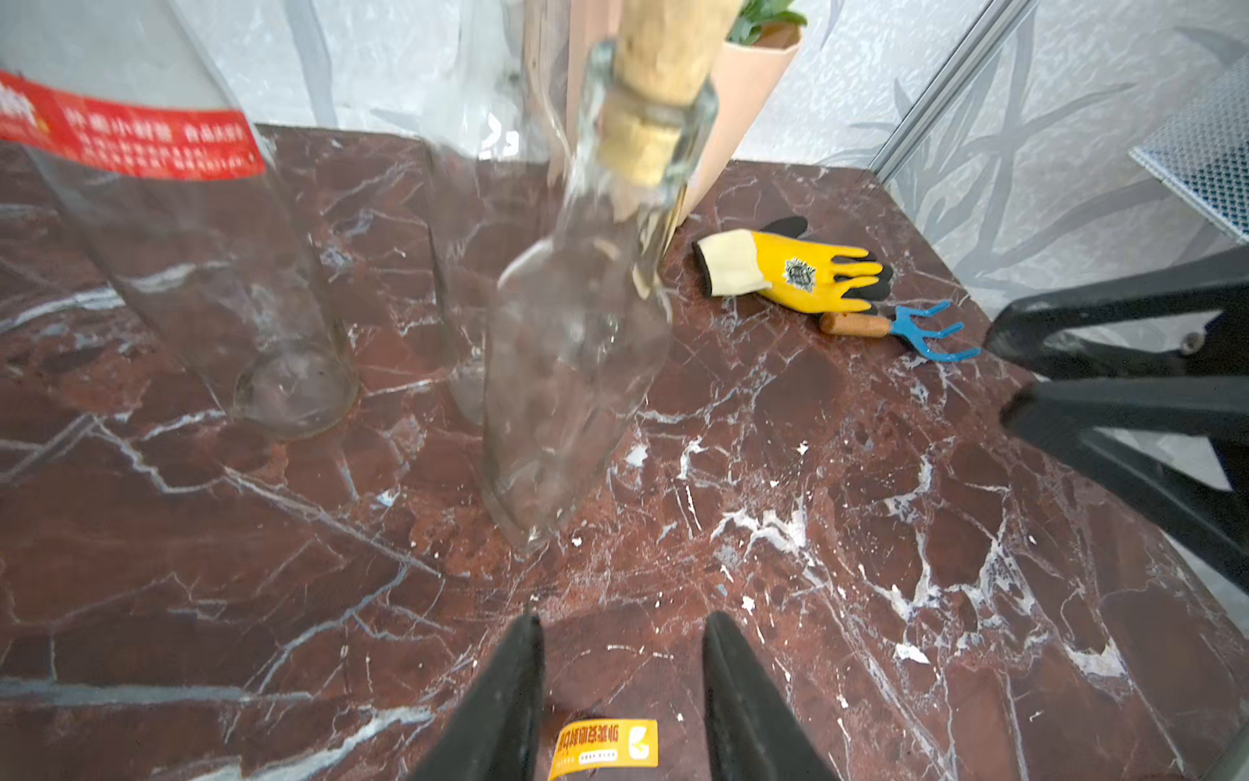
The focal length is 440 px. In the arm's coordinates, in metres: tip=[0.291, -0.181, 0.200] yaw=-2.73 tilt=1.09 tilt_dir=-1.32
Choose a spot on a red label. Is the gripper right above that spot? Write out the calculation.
Red label: pixel (128, 138)
Where the gripper would land: (527, 679)
Offset right in the image ≈ -0.156 m
Offset up in the image ≈ 0.124 m
Image right, in the arm's axes = (cos(yaw), sin(yaw)) = (cos(-2.73), sin(-2.73)) = (-0.916, -0.400)
Image up, in the arm's axes = (-sin(yaw), cos(yaw)) = (0.400, -0.916)
Move = offset right × image right + offset up × image up = -0.156 × (-0.916, -0.400) + 0.124 × (0.400, -0.916) = (0.192, -0.051) m
Target = tip + move = (0.291, -0.181) + (0.192, -0.051) = (0.483, -0.232) m
Length of the move = √(0.192² + (-0.051)²) = 0.199 m
Lined up (within 0.02 m)? 0.199 ≥ 0.02, so no
